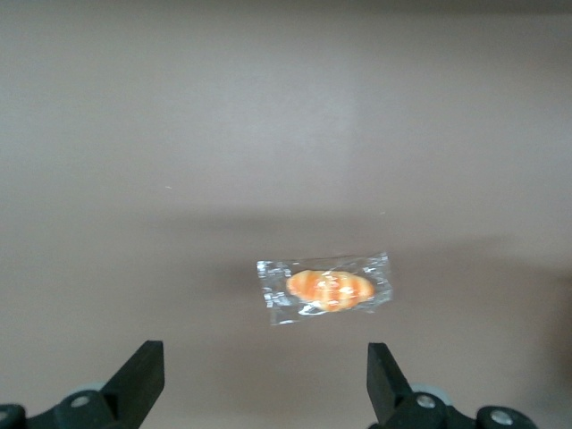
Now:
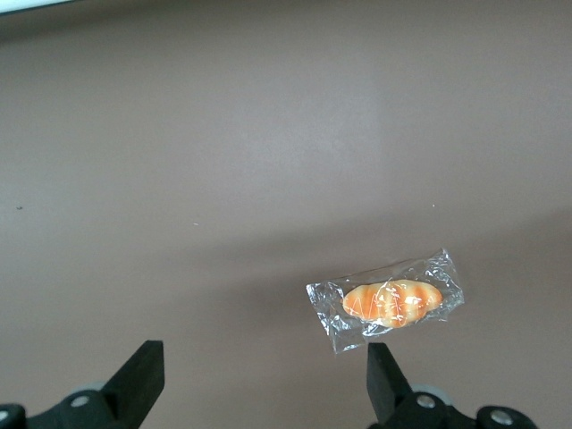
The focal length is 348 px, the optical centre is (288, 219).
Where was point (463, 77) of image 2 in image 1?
[430, 106]
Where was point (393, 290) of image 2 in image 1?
[333, 279]
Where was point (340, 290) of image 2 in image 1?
[288, 270]
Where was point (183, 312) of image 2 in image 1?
[142, 266]
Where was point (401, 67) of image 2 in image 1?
[380, 85]
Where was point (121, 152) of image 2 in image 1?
[109, 105]
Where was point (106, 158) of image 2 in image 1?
[92, 108]
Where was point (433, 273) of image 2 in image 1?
[370, 270]
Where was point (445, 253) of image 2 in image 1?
[385, 255]
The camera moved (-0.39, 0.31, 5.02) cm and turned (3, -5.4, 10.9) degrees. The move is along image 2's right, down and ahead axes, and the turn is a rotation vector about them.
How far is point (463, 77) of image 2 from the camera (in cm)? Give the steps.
Same point in image 1: (430, 106)
Lens distortion: small
With the camera's turn undone = (430, 106) rotated by (-3, 5.4, -10.9) degrees = (443, 93)
Disparity in x = 443 - 463 = -20 px
Pixels from centre = 443 - 288 = 155 px
Depth = (focal length * move right - pixels from centre * move ahead) / disparity = (348 * (-0.39) - 155 * 5.02) / (-20) = (-135.72 - 778.1) / (-20) = -913.82 / (-20) = 45.7 cm
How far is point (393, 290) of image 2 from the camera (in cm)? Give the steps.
Same point in image 1: (333, 279)
Lens distortion: small
With the camera's turn undone = (333, 279) rotated by (-3, 5.4, -10.9) degrees = (380, 286)
Disparity in x = 380 - 393 = -13 px
Pixels from centre = 380 - 288 = 92 px
Depth = (focal length * move right - pixels from centre * move ahead) / disparity = (348 * (-0.39) - 92 * 5.02) / (-13) = (-135.72 - 461.84) / (-13) = -597.56 / (-13) = 46.0 cm
